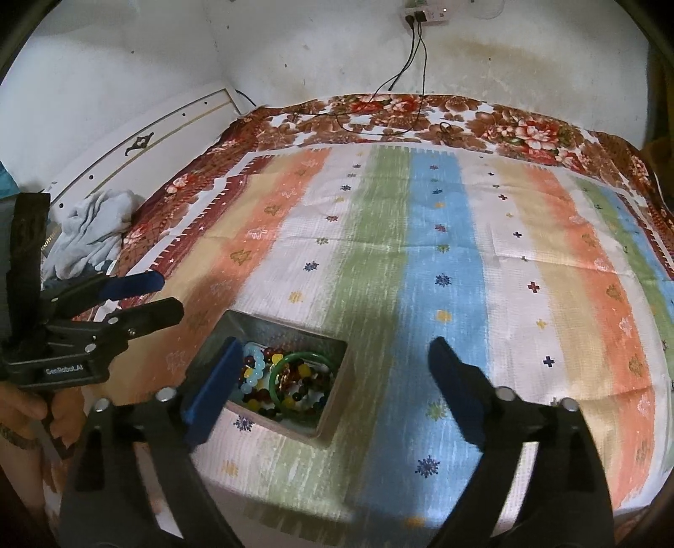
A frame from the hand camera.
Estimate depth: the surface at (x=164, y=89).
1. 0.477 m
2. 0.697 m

2.

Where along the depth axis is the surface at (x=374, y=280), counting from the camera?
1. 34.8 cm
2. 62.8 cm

1.

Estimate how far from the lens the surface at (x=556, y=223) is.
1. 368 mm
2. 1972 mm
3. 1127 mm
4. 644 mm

1.

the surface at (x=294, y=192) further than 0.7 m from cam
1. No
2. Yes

1.

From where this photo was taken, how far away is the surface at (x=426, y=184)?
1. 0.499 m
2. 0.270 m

1.

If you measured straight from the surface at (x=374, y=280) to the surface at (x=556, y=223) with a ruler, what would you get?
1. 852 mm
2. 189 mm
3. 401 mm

3.

